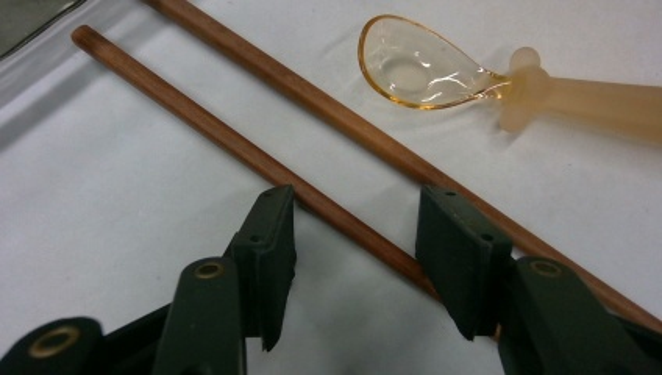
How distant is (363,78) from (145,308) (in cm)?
10.4

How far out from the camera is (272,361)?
10.4 centimetres

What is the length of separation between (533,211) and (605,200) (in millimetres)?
25

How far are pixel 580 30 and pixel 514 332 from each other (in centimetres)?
11.6

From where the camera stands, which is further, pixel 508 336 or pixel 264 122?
pixel 264 122

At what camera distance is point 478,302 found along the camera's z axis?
6.6 cm

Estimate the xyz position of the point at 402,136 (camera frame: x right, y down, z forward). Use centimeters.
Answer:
(2.4, -1.7, 11.5)

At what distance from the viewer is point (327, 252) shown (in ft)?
0.359

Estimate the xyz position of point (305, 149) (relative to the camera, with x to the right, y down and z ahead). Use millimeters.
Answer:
(-9, -13, 114)

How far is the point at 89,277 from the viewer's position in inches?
4.26

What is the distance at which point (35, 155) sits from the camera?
0.374 ft

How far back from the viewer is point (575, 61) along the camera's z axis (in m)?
0.118

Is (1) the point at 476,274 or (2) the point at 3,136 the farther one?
(2) the point at 3,136

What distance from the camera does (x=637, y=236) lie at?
0.110 metres

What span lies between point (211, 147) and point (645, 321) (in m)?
0.142

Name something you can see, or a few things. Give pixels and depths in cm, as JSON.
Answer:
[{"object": "amber spoon", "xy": [422, 66], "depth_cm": 11.8}]

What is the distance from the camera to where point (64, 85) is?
0.386 feet
